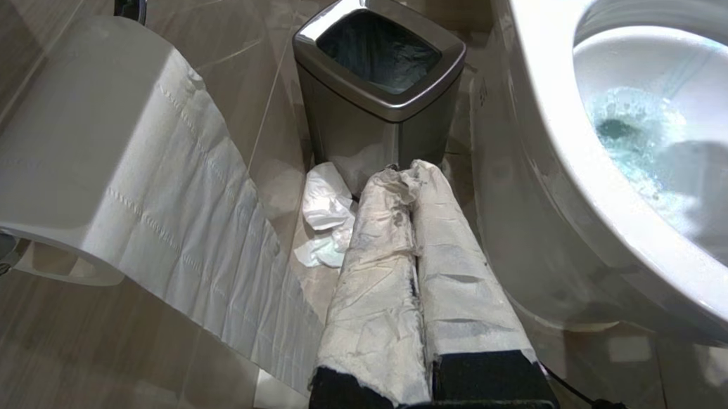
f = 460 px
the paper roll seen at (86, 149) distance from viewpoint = 16.7 centimetres.
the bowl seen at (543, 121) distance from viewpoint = 42.4 centimetres.
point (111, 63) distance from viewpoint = 18.9 centimetres.
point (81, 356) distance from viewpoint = 28.9 centimetres.
